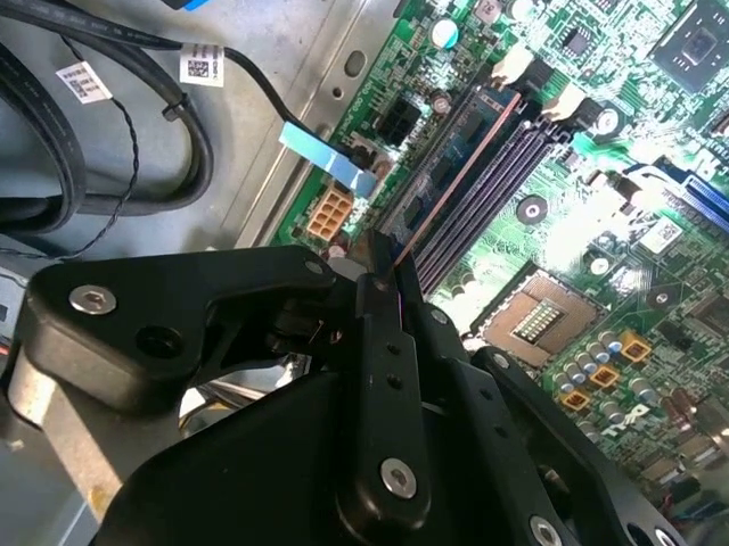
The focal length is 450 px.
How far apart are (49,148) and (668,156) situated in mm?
215

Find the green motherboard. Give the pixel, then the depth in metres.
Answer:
(592, 243), 0.181 metres

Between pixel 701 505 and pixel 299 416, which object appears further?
pixel 701 505

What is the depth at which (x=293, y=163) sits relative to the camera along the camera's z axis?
0.178 metres

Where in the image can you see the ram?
[452, 188]

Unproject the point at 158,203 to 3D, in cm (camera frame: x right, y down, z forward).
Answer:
(-8.3, -2.8, 18.1)

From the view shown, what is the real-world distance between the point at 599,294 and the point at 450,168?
90 mm

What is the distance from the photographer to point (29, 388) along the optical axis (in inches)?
2.68

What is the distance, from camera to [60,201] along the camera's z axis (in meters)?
0.166

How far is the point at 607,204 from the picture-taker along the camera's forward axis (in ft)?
0.566

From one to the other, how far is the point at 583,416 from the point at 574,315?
0.068m

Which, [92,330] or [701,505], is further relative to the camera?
[701,505]

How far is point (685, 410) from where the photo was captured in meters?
0.215

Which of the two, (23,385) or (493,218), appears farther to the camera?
(493,218)

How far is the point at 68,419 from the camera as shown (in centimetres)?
6.4

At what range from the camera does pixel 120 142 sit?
178mm

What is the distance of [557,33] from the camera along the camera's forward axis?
144 millimetres

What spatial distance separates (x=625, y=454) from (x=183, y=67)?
0.913 feet

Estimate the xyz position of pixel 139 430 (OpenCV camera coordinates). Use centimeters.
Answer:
(-3.3, 2.3, 6.5)
